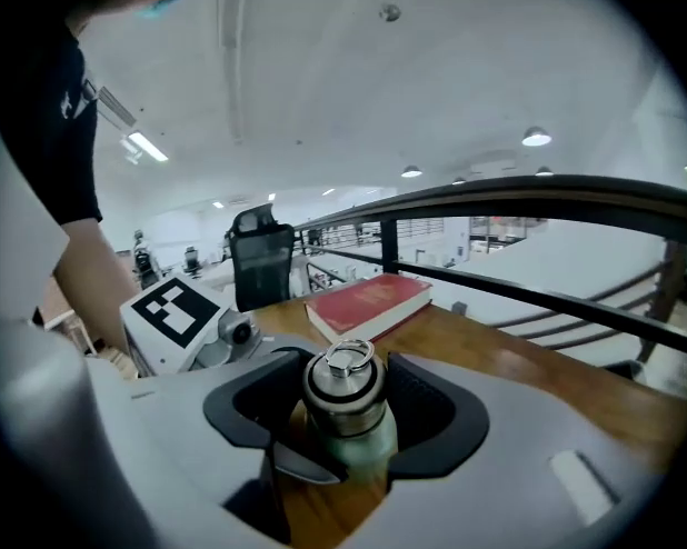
the spot at pixel (268, 180) distance to camera: 3.74 m
the red book at pixel (368, 305) distance from lens: 0.33 m
sensor-to-spot at pixel (354, 170) distance: 4.35 m
distance from the steel lid at pixel (344, 387) to the red book at pixel (368, 305): 0.26 m
sensor-to-steel lid at pixel (344, 387) distance: 0.08 m
the spot at pixel (409, 250) farther than the spot at pixel (396, 167) by: 1.84 m
depth reading for the spot at pixel (299, 182): 4.06 m
depth to the spot at pixel (328, 330): 0.29 m
